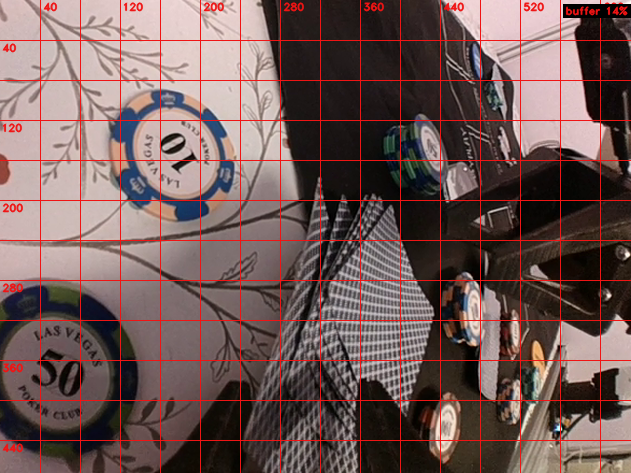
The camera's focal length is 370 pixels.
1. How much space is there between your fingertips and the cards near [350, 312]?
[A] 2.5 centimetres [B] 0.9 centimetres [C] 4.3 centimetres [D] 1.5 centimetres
C
